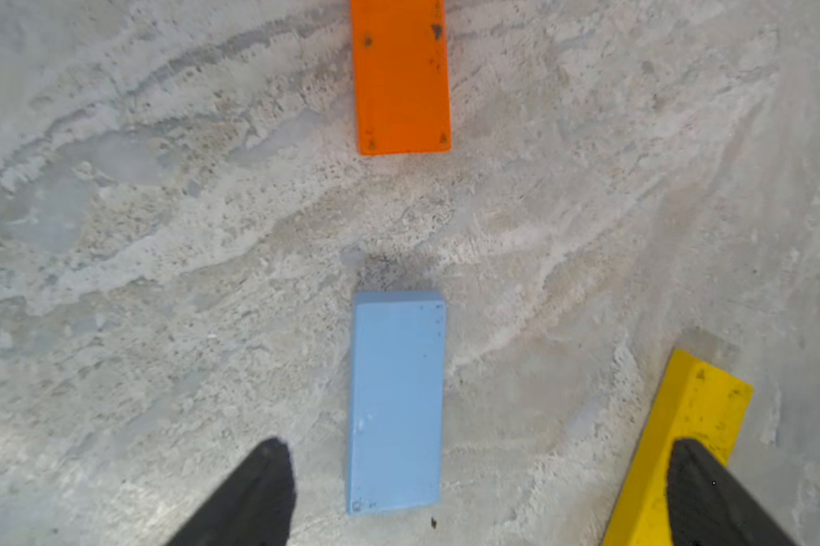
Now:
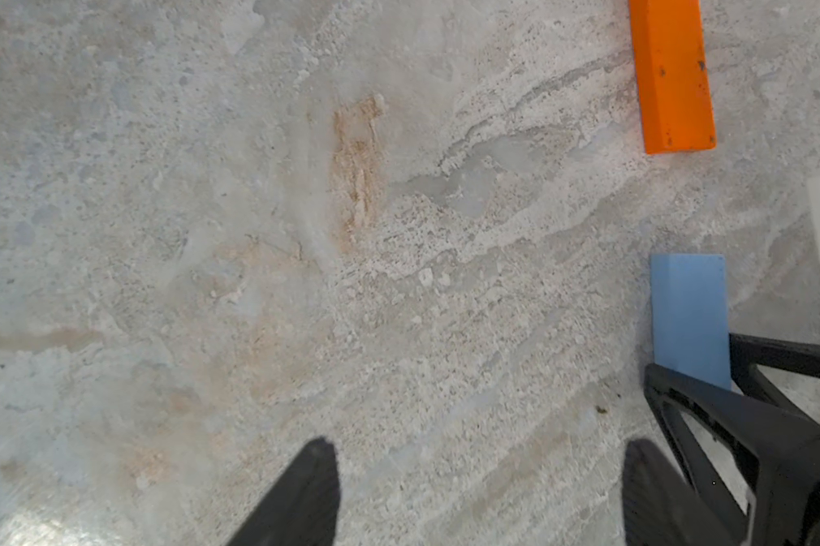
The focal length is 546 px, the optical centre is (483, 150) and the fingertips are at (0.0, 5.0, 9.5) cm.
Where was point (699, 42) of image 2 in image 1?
out of view
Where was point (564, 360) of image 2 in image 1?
[203, 439]
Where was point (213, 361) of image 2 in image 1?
out of view
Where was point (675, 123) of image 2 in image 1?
[381, 117]
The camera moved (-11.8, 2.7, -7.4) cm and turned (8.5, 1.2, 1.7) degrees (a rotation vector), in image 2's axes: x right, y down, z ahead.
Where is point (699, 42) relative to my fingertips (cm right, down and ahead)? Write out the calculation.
Match in image 1: out of view, so can't triangulate
Depth ≈ 24.8 cm
Right of the camera ≈ 9.8 cm
Down from the camera ≈ -4.6 cm
From the fingertips = (right, down, depth) - fingertips = (9.8, -4.6, 24.8) - (0.0, 5.0, 9.5) = (9.8, -9.6, 15.3) cm
Would the fingertips close on that exact spot? no
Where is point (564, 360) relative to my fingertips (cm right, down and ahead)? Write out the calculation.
Match in image 1: (203, 439)
Lens distortion: small
Without the rotation = (203, 439) rotated by (-8.5, -1.2, -1.7) degrees = (170, 566)
Parallax in x = 170 - 564 = -394 px
Pixels from centre = 170 - 483 = -313 px
Depth = (focal length · move right - pixels from centre · move ahead) / parallax = (546 · (-11.8) - (-313) · (-7.4)) / (-394) = (-6442.8 - 2316.2) / (-394) = -8759 / (-394) = 22.2 cm
Right of the camera ≈ 3.3 cm
Down from the camera ≈ 8.0 cm
From the fingertips = (right, down, depth) - fingertips = (3.3, 8.0, 22.2) - (0.0, 5.0, 9.5) = (3.3, 3.0, 12.7) cm
Would the fingertips close on that exact spot? no
